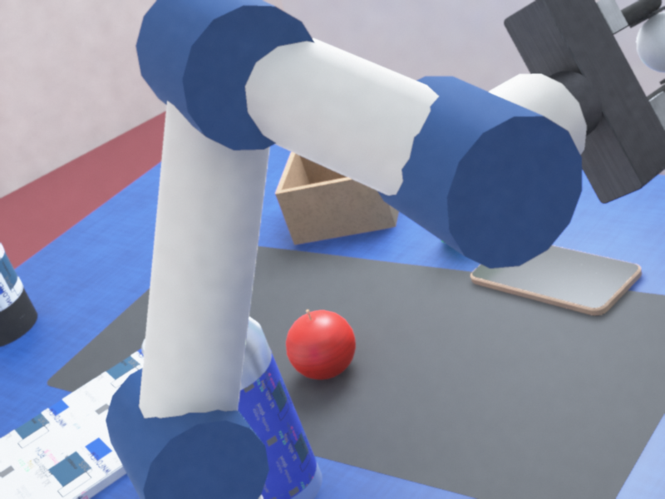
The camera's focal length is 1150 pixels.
**The surface at (91, 419) to the surface at (89, 399), how far? A rough figure will do.**
3 cm

**Guess how far the phone at (564, 279) is from the lens. A rough figure will do.**
103 cm

**Determine whether the surface at (185, 164) or the surface at (509, 129) is closer to the camera.**
The surface at (509, 129)

**what is distance between the phone at (564, 279) and the surface at (303, 246)
A rough figure will do.**
32 cm

**Is the surface at (215, 458) further away from the camera than the surface at (89, 399)? Reply YES or NO.**
NO

**Estimate the true distance between the surface at (368, 200) and the surface at (509, 129). A rough figure will do.**
67 cm

